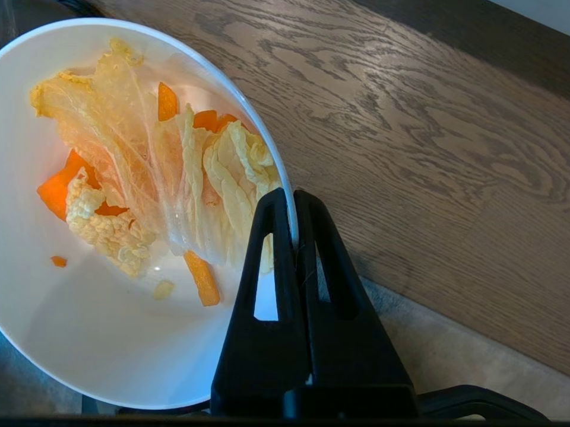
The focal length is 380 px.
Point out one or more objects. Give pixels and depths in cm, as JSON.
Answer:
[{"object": "dish", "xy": [56, 332], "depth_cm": 13.9}]

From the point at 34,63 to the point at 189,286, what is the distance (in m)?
0.099

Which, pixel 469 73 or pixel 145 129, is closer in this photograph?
pixel 145 129

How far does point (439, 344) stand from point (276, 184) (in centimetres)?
78.2

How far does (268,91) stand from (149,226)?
1.930ft

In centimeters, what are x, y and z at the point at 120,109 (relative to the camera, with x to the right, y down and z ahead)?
(-5.9, -3.7, 13.2)

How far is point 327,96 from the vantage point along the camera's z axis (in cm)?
67.8

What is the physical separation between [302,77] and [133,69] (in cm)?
58.6

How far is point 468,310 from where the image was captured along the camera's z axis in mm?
762

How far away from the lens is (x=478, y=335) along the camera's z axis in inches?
30.47

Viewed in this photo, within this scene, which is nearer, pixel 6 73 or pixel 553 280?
pixel 6 73

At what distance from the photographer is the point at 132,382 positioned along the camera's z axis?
13.3 centimetres

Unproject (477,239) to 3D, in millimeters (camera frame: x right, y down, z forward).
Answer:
(353, 49, 721)

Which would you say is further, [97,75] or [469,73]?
[469,73]

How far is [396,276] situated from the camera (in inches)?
29.80

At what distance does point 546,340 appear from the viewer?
761 mm

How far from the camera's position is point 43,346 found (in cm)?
13.3

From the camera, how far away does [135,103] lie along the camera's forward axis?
5.19 inches
